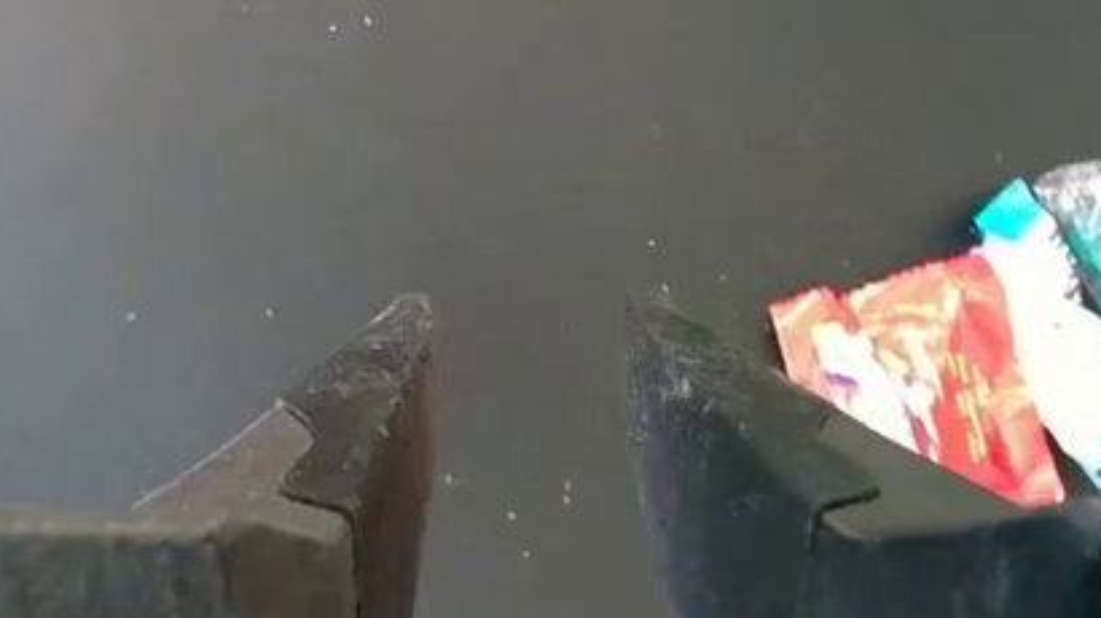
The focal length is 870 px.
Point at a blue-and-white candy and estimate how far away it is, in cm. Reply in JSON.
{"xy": [1064, 339], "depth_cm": 26.5}
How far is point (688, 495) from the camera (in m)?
0.083
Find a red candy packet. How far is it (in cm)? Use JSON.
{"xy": [917, 369], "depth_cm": 26.7}
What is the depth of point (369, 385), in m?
0.078
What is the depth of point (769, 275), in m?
0.284
